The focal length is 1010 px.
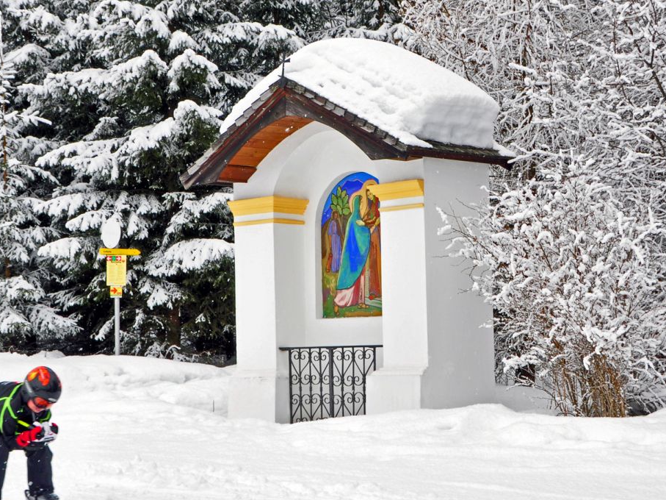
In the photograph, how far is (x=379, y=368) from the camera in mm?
12914

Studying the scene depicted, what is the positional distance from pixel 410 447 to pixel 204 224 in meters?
11.2

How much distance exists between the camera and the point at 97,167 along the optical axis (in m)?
20.0

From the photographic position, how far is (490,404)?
1165cm

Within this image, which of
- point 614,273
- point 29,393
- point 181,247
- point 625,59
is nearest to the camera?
point 29,393

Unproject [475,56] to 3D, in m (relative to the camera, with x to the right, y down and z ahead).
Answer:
(2.36, -3.20, 16.77)

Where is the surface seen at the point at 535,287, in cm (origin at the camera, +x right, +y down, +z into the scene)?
(213, 40, 1067)

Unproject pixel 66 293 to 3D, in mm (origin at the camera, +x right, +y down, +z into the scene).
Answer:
(-5639, 907, 21539)

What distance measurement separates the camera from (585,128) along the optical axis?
14156 mm

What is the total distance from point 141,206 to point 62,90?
11.5 feet

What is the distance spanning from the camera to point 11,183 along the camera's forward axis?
20815 millimetres

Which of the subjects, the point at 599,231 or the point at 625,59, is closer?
the point at 599,231

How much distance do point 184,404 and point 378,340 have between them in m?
2.95

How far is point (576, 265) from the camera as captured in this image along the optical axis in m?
10.4

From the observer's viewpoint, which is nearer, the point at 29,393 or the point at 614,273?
the point at 29,393

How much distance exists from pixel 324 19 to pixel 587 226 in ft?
49.0

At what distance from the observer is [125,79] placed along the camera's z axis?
1994 centimetres

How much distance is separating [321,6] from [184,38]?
4.87m

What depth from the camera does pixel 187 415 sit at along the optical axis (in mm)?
12444

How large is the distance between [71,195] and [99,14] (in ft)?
12.6

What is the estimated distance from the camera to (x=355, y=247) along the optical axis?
13280mm

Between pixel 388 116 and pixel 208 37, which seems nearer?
pixel 388 116

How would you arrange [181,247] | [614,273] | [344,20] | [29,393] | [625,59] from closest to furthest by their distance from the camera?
[29,393] < [614,273] < [625,59] < [181,247] < [344,20]
